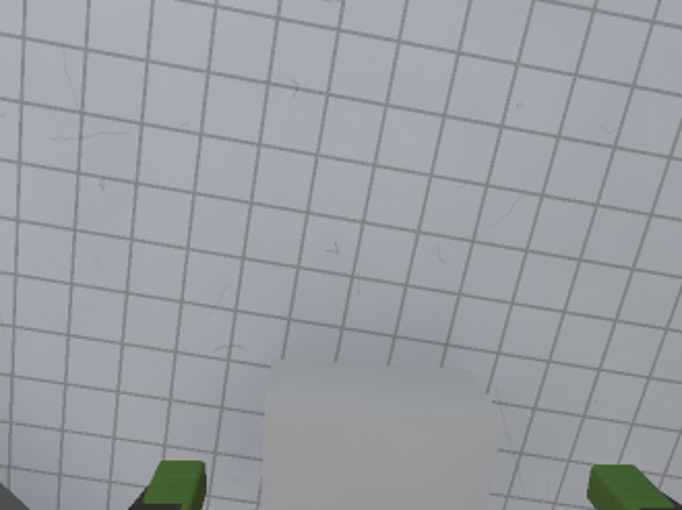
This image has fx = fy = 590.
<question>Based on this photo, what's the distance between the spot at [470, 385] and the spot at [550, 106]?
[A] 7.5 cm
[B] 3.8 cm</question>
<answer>A</answer>
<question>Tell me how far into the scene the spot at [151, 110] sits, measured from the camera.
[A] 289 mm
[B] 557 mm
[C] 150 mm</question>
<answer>C</answer>
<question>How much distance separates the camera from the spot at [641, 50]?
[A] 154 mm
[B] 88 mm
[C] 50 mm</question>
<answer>A</answer>
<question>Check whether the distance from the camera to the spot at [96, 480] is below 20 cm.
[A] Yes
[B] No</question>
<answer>A</answer>
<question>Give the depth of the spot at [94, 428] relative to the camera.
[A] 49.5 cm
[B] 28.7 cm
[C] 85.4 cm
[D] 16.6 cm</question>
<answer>D</answer>
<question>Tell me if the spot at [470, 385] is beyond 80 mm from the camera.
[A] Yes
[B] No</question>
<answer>A</answer>
